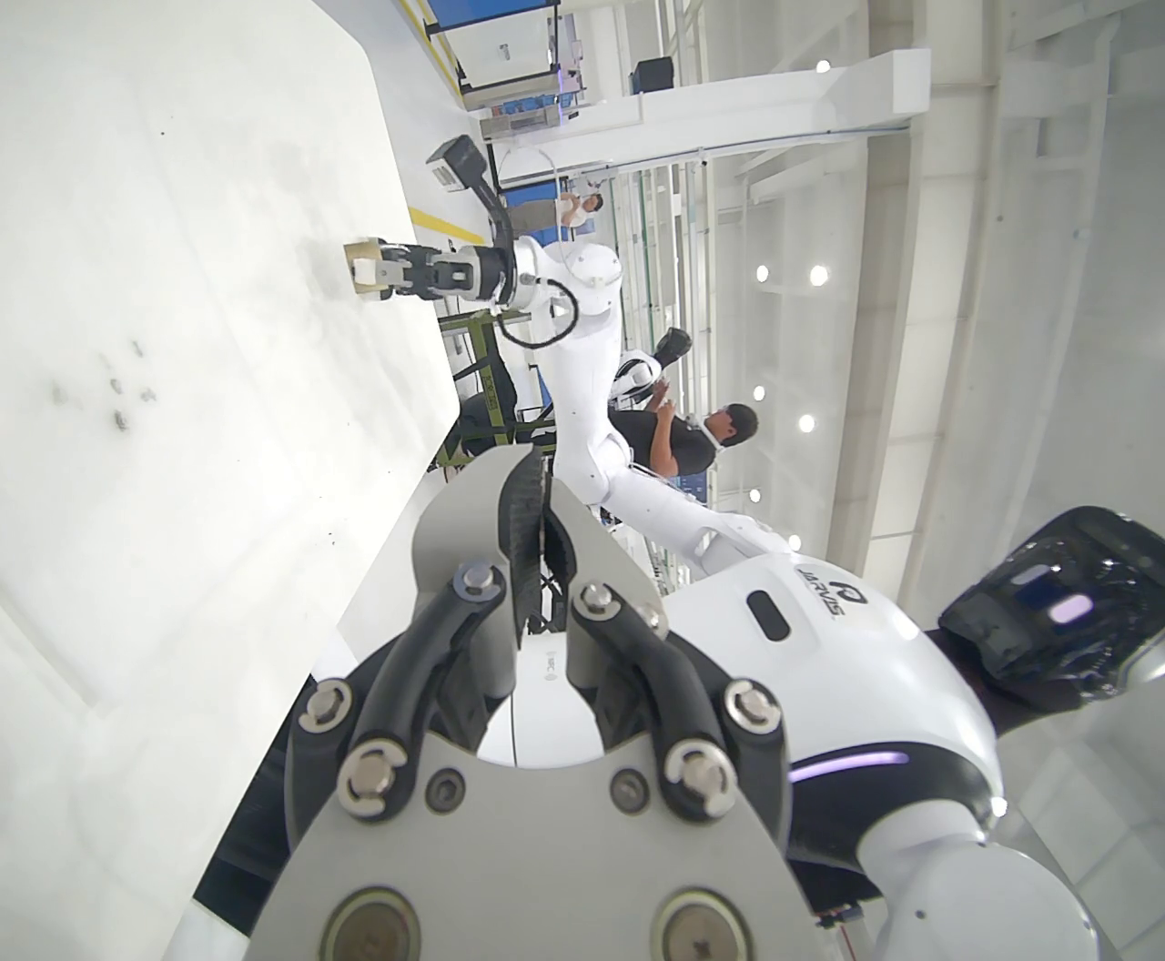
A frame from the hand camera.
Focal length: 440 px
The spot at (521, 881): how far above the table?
22.9 cm
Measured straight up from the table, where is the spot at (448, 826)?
21.9 cm
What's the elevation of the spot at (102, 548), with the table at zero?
0.0 cm
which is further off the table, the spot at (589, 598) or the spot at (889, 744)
The spot at (889, 744)
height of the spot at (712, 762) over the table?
25.4 cm
